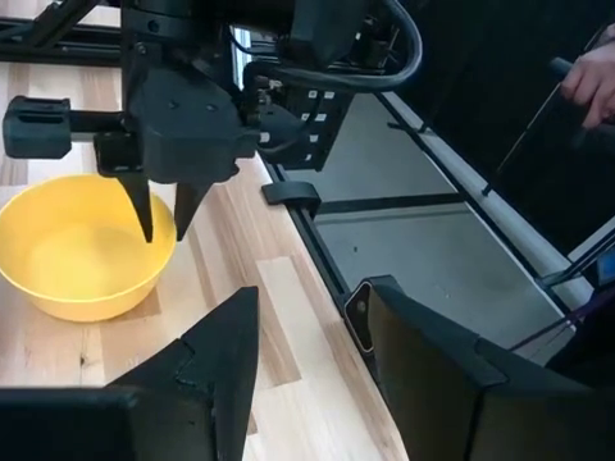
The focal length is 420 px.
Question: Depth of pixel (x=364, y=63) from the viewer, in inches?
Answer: 26.7 in

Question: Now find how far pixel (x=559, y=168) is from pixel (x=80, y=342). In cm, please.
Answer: 209.0 cm

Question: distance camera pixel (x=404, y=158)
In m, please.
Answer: 2.216 m

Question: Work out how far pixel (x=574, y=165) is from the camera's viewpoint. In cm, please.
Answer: 184.1 cm

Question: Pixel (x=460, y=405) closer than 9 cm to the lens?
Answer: yes

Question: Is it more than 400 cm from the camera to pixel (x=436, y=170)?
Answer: no

